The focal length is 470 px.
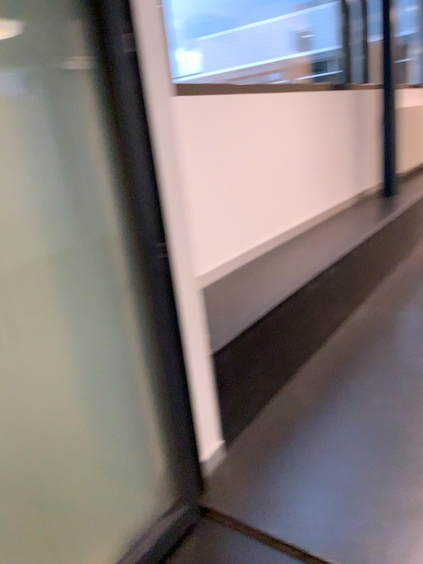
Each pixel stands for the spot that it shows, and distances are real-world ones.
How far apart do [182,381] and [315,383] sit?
917mm

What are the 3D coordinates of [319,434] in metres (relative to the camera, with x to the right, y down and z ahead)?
(0.49, 0.71, 2.11)

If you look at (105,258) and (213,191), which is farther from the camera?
(213,191)

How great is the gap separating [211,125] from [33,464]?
7.21ft

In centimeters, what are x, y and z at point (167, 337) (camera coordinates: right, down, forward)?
(-16, 23, 177)

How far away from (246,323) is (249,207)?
1282mm

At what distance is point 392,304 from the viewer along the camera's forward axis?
11.0 ft

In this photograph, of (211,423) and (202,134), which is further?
(202,134)

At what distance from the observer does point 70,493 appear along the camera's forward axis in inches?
57.1

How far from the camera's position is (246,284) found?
2678 millimetres

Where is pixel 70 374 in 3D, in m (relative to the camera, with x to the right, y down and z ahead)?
(-0.42, 0.30, 1.42)

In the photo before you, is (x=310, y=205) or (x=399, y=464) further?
(x=310, y=205)

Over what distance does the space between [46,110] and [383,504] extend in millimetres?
1720

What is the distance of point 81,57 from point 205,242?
170cm

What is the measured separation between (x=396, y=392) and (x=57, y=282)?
5.86ft

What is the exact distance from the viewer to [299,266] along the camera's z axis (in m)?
3.01

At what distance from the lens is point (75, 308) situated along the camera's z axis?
1.42 metres

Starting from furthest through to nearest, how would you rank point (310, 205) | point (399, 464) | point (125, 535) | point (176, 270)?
point (310, 205), point (176, 270), point (399, 464), point (125, 535)

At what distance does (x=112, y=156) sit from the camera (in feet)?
4.42

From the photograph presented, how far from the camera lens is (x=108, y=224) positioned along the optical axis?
4.65 ft

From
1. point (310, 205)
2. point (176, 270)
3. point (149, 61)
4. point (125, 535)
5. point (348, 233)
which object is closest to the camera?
point (125, 535)

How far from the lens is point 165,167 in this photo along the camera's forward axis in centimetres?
246

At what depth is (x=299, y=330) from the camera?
2.86 meters
